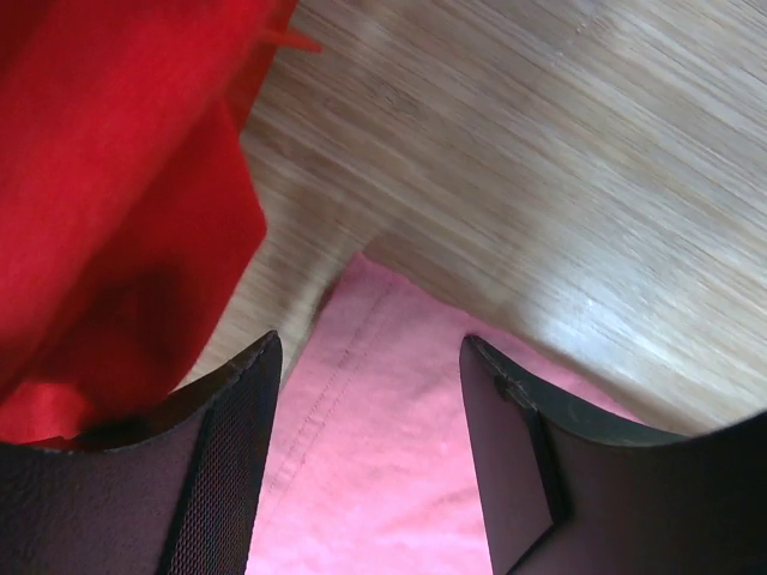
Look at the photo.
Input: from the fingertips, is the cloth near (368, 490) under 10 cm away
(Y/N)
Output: Y
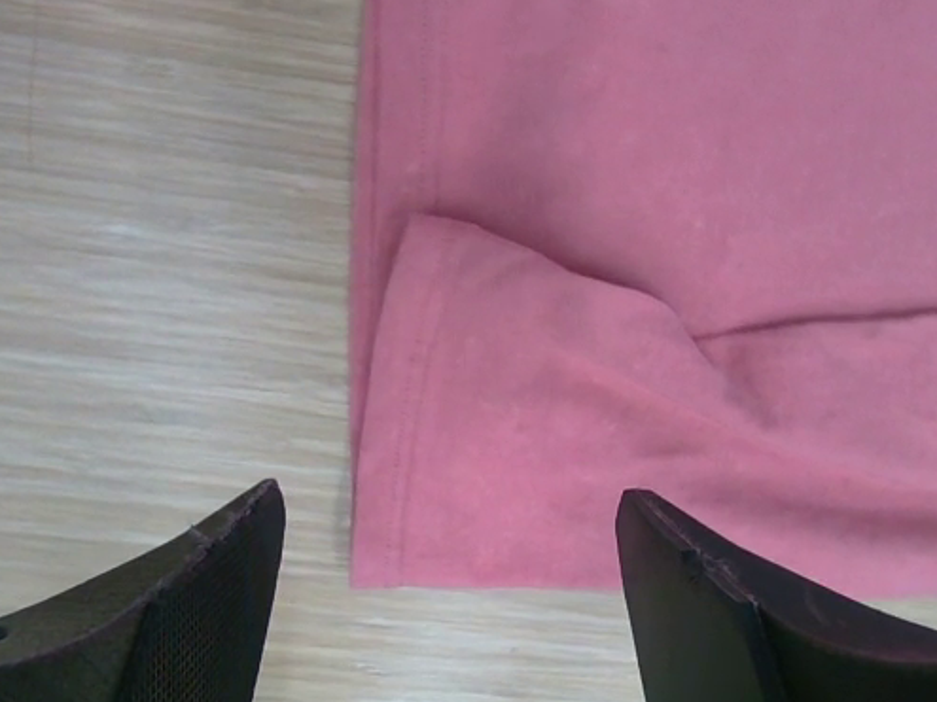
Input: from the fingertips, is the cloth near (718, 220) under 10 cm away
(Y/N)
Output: N
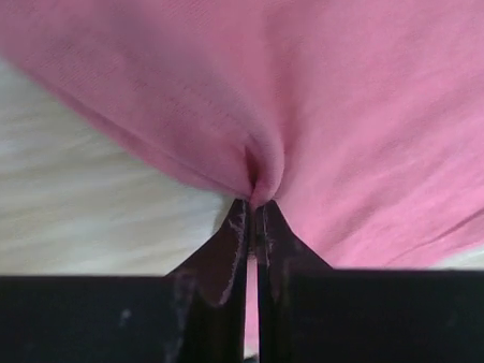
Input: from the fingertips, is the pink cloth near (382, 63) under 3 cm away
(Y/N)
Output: N
